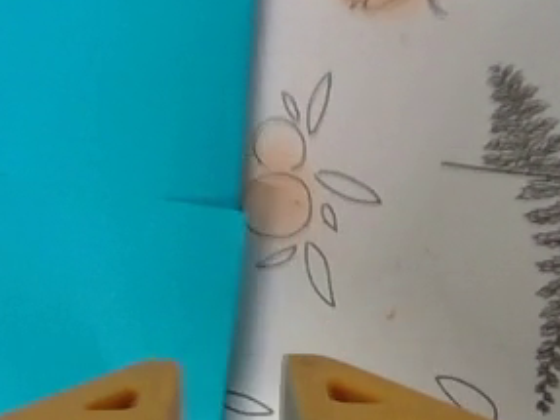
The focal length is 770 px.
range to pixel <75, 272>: 13.1cm.
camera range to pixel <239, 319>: 13.3cm.
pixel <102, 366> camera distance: 13.3cm.
